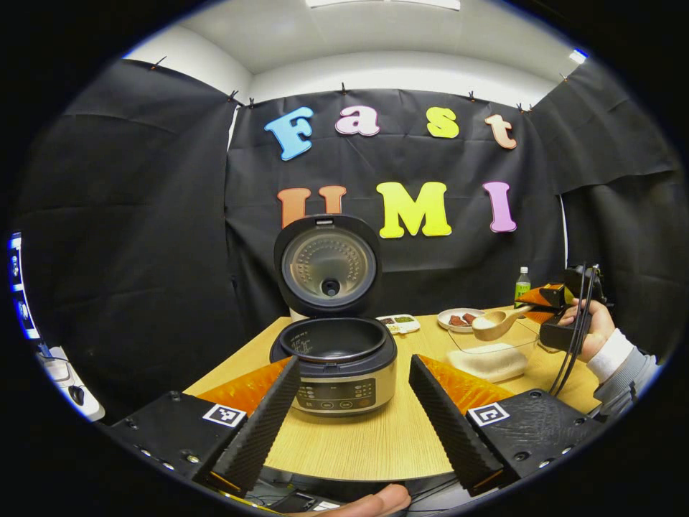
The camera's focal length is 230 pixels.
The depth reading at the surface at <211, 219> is 35.7 in.
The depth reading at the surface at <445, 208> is 39.5 in.
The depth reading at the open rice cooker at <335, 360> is 12.2 in.
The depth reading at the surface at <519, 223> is 36.3 in.
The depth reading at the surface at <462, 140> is 37.5 in.
